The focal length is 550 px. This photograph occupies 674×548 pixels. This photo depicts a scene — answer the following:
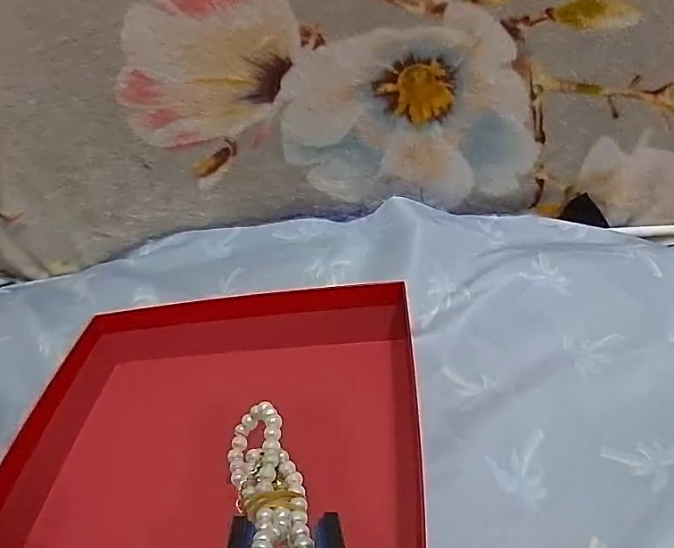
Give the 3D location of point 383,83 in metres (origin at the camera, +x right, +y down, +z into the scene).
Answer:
(0.041, -0.162, 0.446)

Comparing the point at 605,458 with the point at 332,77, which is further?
the point at 332,77

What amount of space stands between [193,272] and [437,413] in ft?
0.890

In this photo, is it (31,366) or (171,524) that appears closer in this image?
(171,524)

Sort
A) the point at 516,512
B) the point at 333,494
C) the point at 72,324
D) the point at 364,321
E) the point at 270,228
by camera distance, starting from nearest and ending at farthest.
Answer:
the point at 516,512, the point at 333,494, the point at 364,321, the point at 72,324, the point at 270,228

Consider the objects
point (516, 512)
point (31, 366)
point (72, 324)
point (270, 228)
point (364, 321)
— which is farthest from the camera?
point (270, 228)

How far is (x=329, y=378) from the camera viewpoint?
37.1 centimetres

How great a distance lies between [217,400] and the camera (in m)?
0.367

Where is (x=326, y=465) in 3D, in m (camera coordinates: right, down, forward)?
(-0.005, 0.110, 0.304)

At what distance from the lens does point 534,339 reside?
1.204 ft

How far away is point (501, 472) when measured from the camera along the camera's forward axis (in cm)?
28.5

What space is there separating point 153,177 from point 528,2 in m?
0.378

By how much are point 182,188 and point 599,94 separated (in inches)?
15.61

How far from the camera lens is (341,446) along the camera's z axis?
0.316 m

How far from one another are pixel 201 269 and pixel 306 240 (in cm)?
9.9

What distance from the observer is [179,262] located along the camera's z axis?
527 mm

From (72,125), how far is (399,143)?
1.012 ft

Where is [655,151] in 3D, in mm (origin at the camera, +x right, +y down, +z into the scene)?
(287, -126, 436)

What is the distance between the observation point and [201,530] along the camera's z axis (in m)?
0.271

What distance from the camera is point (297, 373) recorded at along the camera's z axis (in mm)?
380

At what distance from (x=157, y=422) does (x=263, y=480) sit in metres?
0.250

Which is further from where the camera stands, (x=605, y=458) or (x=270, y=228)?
(x=270, y=228)

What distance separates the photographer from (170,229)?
0.565 metres
